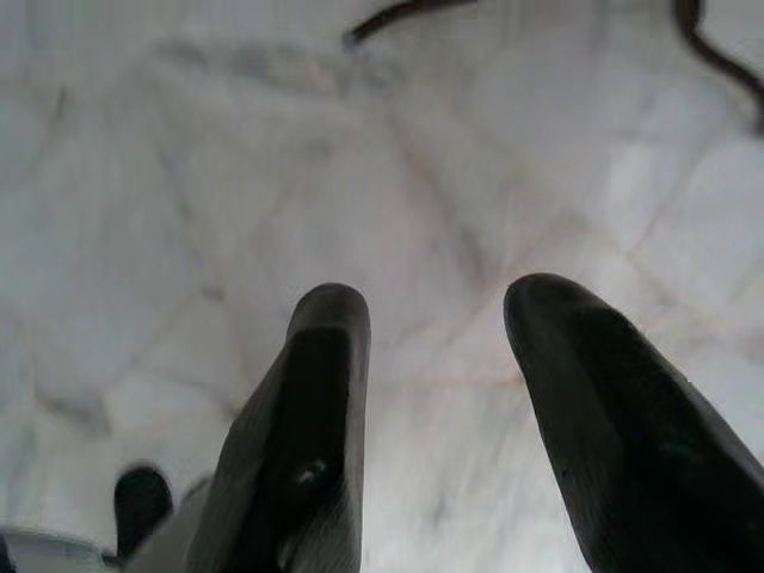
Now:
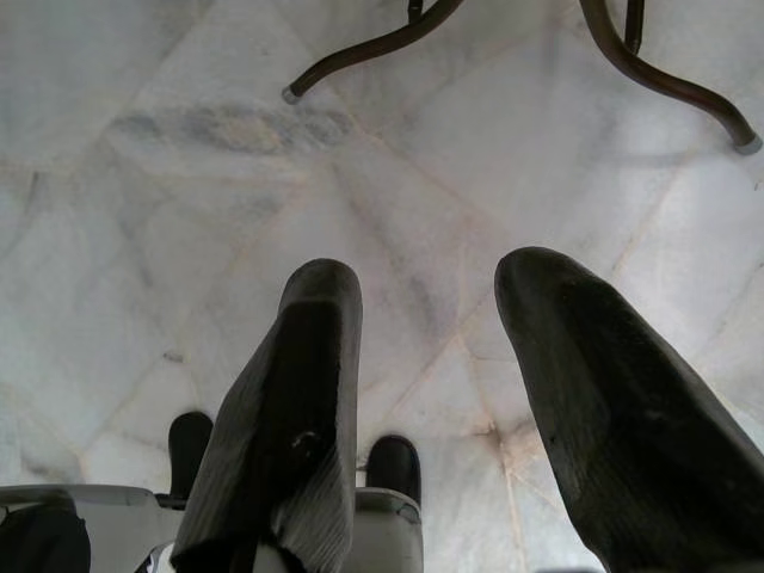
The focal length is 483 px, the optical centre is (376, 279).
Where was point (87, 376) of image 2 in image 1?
[115, 308]
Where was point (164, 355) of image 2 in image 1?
[202, 292]
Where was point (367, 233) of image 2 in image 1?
[420, 182]
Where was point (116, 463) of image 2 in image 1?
[145, 400]
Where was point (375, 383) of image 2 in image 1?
[423, 328]
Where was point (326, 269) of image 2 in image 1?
on the gripper
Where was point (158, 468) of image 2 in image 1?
[192, 406]
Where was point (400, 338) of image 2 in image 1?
[449, 285]
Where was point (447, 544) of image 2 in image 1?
[488, 484]
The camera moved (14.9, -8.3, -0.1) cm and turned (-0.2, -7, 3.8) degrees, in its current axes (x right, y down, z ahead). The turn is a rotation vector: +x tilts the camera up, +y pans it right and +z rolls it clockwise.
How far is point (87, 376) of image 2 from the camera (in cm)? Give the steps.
Same point in image 1: (115, 308)
Lens distortion: small
Corrected for the turn = (115, 308) rotated by (0.2, 7, -3.8) degrees = (189, 319)
Parallax in x = 189 - 87 = 102 px
Pixels from centre = 189 - 376 = -187 px
Depth = (focal length × move right - pixels from centre × move ahead) / parallax = (483 × 14.9 - (-187) × (-0.1)) / 102 = (7196.7 - 18.7) / 102 = 7178 / 102 = 70.4 cm
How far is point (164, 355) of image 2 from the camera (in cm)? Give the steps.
Same point in image 1: (202, 292)
Lens distortion: small
Corrected for the turn = (202, 292) rotated by (0.2, 7, -3.8) degrees = (267, 299)
Parallax in x = 267 - 164 = 103 px
Pixels from centre = 267 - 376 = -109 px
Depth = (focal length × move right - pixels from centre × move ahead) / parallax = (483 × 14.9 - (-109) × (-0.1)) / 103 = (7196.7 - 10.9) / 103 = 7185.8 / 103 = 69.8 cm
